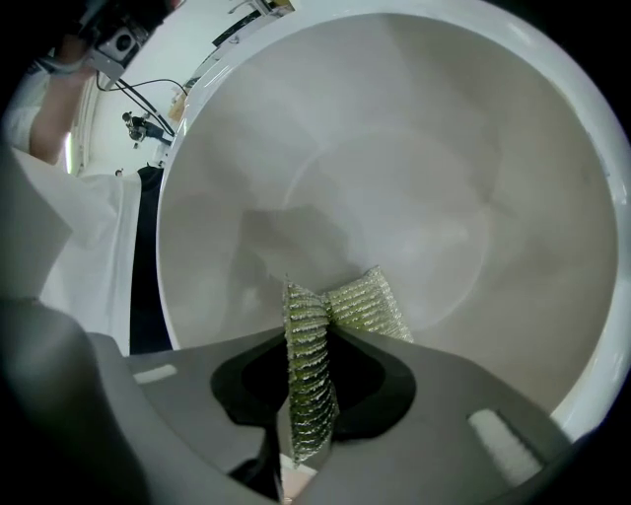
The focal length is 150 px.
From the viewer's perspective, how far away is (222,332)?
0.417 ft

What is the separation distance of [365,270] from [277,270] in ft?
0.226

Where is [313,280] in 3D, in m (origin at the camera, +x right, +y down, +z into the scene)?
(-0.002, 0.023, 0.115)

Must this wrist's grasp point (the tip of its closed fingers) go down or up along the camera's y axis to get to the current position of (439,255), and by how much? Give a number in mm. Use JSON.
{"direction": "up", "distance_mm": 49}

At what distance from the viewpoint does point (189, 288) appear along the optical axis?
0.127 meters

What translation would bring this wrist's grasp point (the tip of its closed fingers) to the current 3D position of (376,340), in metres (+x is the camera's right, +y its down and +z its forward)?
(0.042, -0.001, -0.031)

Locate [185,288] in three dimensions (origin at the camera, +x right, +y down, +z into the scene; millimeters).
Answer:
(-139, 40, 128)

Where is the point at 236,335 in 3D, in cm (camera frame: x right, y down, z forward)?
(-7.9, 8.4, 12.6)

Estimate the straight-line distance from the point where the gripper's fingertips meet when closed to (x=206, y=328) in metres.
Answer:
0.117

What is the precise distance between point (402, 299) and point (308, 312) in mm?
73

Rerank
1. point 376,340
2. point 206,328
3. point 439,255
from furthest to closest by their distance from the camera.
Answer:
point 206,328
point 439,255
point 376,340

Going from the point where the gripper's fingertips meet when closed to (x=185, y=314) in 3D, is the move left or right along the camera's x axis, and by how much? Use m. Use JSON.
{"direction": "left", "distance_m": 0.140}

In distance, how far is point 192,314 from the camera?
129 mm

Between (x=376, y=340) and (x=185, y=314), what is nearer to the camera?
(x=376, y=340)

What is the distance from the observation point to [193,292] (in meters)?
0.127

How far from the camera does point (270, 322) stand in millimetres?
121

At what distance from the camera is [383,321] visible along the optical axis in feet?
0.346

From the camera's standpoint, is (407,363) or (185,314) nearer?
(407,363)

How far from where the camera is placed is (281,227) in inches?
4.55

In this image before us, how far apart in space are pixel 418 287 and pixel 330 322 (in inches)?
2.87

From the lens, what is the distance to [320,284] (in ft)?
0.374

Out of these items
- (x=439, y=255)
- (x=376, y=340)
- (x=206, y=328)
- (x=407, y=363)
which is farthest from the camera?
(x=206, y=328)

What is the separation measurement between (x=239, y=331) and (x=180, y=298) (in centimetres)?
8.0

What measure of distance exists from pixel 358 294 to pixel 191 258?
16.0 cm

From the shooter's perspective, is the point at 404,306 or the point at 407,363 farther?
the point at 404,306

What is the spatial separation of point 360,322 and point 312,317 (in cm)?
4.0

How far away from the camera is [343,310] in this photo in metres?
0.107
